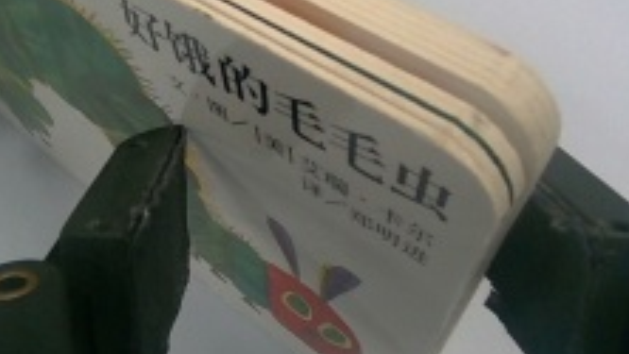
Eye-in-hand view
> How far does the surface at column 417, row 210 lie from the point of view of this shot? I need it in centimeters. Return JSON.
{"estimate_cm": 7.4}
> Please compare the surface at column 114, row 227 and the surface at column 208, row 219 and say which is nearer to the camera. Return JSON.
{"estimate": "surface at column 114, row 227"}
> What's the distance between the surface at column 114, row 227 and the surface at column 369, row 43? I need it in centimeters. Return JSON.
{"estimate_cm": 3.6}
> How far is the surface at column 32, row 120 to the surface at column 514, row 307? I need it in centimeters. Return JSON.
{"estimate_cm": 16.5}
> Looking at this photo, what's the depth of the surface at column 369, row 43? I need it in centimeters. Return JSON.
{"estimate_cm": 6.9}
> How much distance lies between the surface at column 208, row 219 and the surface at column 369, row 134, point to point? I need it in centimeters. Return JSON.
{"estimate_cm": 8.0}
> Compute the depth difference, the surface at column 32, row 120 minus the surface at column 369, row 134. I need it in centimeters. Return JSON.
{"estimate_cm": 12.7}
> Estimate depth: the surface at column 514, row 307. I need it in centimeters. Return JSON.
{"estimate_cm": 8.8}
